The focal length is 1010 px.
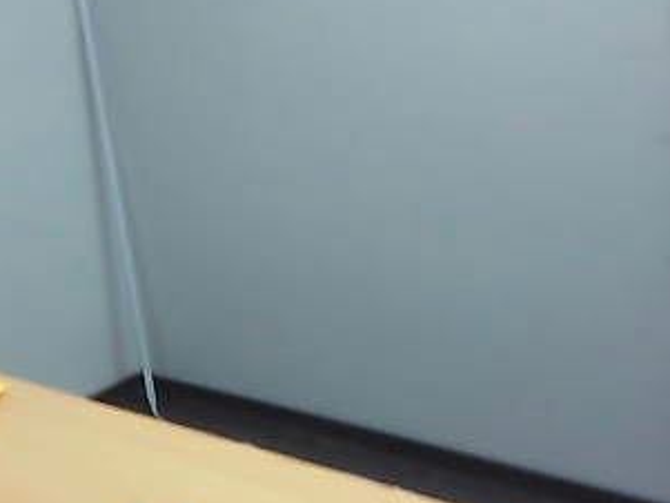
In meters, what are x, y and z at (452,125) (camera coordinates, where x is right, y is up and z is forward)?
(0.235, 0.252, 2.031)

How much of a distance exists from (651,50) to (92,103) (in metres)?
1.50

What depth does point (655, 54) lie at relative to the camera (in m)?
1.76

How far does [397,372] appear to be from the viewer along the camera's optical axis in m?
2.31

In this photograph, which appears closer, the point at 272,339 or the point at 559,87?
the point at 559,87

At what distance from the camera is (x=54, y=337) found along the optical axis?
2.64 metres

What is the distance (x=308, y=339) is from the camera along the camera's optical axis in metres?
2.44

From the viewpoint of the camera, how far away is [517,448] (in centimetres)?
219.2

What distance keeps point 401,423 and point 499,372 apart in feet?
1.02

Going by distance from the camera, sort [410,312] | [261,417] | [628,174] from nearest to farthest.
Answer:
[628,174], [410,312], [261,417]

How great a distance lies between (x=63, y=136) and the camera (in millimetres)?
2600

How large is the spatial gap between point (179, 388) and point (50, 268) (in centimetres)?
50.0

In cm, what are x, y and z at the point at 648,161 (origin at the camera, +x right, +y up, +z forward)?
(55.2, 16.2, 183.4)

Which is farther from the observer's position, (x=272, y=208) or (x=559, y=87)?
(x=272, y=208)

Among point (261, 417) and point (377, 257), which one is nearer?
point (377, 257)

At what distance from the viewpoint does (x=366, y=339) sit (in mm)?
2340

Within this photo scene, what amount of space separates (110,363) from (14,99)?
2.616 ft

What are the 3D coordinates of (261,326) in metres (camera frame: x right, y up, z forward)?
(-0.183, -0.184, 2.524)

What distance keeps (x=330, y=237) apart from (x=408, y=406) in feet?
1.36

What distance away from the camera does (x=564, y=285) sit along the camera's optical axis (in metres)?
2.01

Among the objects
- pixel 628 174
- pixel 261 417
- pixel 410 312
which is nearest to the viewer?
pixel 628 174

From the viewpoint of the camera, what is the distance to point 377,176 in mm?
2178

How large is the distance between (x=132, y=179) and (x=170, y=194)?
0.463 ft
